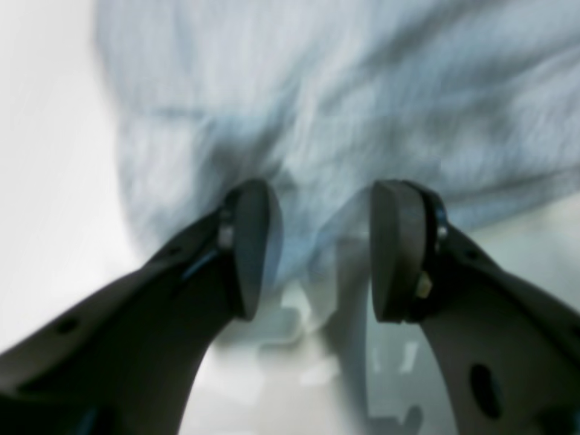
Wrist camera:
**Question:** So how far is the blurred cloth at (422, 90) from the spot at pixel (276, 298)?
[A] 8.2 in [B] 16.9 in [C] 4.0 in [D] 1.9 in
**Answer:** C

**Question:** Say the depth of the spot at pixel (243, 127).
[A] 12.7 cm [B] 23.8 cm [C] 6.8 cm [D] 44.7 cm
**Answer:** A

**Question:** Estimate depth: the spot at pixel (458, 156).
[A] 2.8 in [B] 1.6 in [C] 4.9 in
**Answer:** C

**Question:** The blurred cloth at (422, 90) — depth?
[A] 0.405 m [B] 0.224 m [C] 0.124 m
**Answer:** C

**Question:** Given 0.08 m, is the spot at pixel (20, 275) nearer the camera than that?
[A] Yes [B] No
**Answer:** B

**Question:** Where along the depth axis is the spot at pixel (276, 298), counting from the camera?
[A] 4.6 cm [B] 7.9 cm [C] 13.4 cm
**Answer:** C

